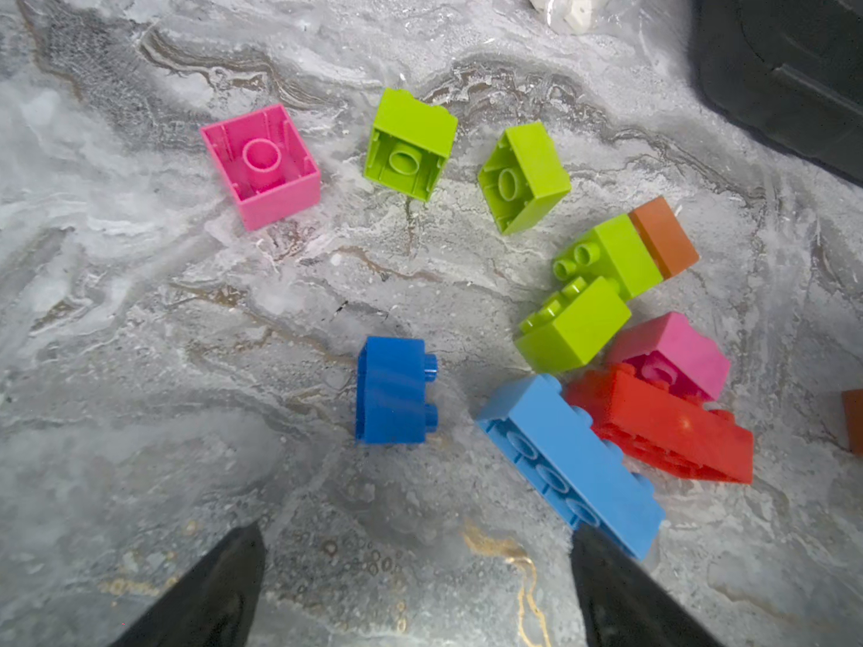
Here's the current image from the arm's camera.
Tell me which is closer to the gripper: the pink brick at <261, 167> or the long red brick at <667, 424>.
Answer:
Nearer: the long red brick
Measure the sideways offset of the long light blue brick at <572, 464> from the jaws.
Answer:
Close to 0.053 m right.
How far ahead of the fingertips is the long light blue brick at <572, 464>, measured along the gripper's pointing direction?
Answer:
Approx. 0.038 m.
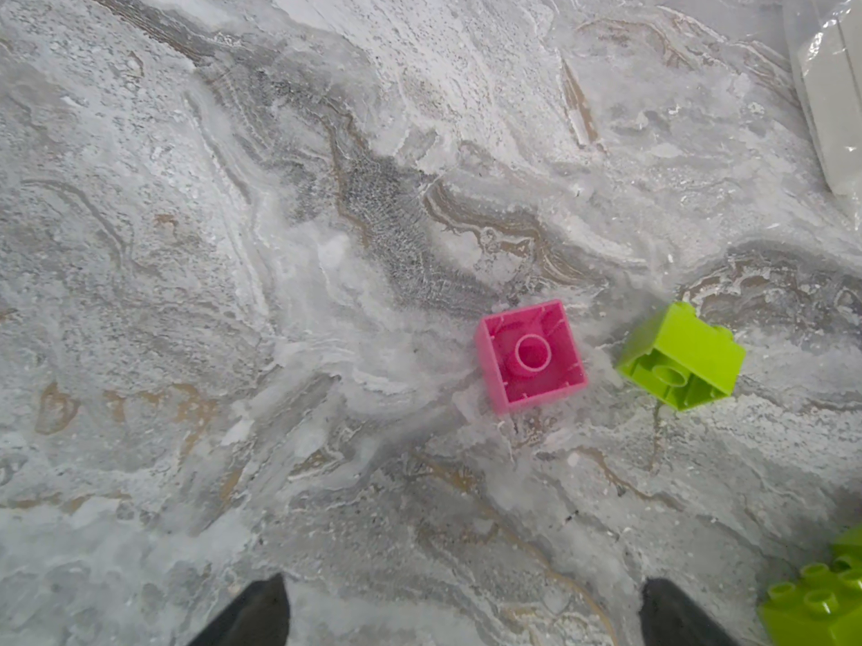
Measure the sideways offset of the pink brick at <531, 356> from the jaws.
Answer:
Close to 0.025 m right.
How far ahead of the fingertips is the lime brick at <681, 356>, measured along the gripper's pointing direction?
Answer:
Approx. 0.082 m.
